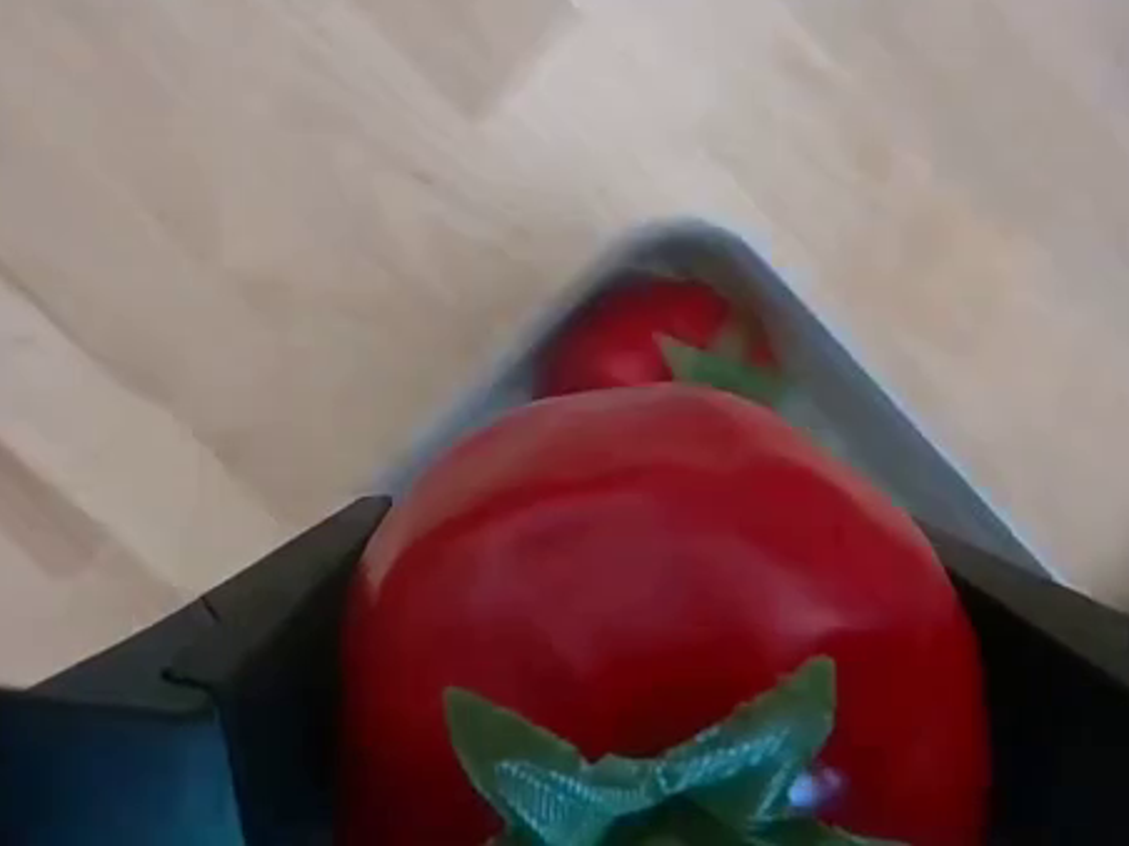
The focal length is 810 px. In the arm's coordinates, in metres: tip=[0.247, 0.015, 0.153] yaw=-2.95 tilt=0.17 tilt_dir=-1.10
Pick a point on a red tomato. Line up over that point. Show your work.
Red tomato: pixel (635, 550)
Spot straight below the gripper: (653, 536)
Error right in the image ≈ -0.003 m
Error up in the image ≈ 0.015 m
Image right, in the arm's axes = (cos(yaw), sin(yaw)) = (cos(-2.95), sin(-2.95)) = (-0.982, -0.190)
Image up, in the arm's axes = (-sin(yaw), cos(yaw)) = (0.190, -0.982)
Move = error right · image right + error up · image up = -0.003 · (-0.982, -0.190) + 0.015 · (0.190, -0.982) = (0.006, -0.014) m
New position = tip + move = (0.247, 0.015) + (0.006, -0.014) = (0.253, 0.001) m
Length of the move = √(0.006² + (-0.014)²) = 0.015 m
Lined up before the move (within 0.02 m)? 0.015 < 0.02, so yes
